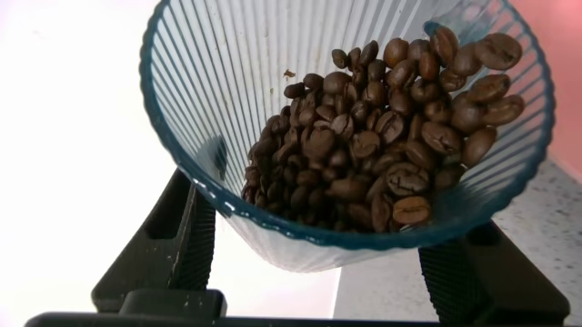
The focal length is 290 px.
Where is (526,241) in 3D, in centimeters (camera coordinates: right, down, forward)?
(15.8, 5.2, 19.0)

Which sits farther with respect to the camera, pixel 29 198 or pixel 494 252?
pixel 29 198

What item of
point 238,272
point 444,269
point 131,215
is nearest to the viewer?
point 444,269

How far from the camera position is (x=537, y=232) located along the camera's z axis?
18.2 centimetres

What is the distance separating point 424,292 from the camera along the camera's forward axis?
0.309 meters

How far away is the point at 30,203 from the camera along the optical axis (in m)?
0.397

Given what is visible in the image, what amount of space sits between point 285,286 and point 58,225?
395 millimetres

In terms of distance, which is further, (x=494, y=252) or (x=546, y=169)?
(x=546, y=169)

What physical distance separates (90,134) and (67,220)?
136 millimetres

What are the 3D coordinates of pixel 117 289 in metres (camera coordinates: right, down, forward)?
(-0.038, 0.029, 0.066)

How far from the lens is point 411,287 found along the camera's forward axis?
0.336 meters

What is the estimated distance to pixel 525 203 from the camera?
7.45 inches

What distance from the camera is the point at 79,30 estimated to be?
0.340 m

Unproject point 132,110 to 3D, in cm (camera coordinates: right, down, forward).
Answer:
(-20.0, -6.8, 38.3)

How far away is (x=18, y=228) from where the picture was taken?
405 mm

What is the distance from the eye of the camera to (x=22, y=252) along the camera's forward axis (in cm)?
41.8

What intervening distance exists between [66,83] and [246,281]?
429 mm

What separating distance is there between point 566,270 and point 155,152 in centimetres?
42.5

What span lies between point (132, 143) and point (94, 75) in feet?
0.307

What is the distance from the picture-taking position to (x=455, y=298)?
0.083m

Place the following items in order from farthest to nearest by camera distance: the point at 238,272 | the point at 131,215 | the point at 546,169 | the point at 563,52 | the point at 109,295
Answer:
the point at 238,272
the point at 131,215
the point at 546,169
the point at 563,52
the point at 109,295

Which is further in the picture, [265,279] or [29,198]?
[265,279]

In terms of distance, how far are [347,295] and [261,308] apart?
179mm
